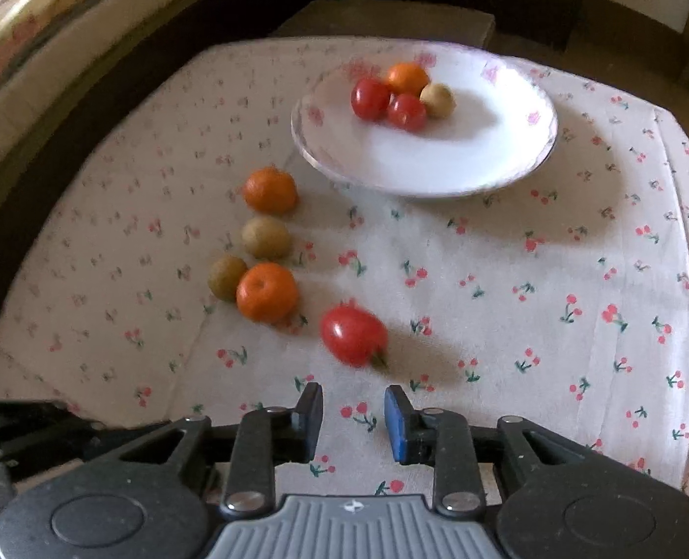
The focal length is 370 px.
In this image, the depth of the point at <386, 76> is roughly 28.1 centimetres.
From the lens, the point at <270, 89> is about 32.7 centimetres away.
From the lens, the point at <108, 225> is about 27.6 centimetres away.
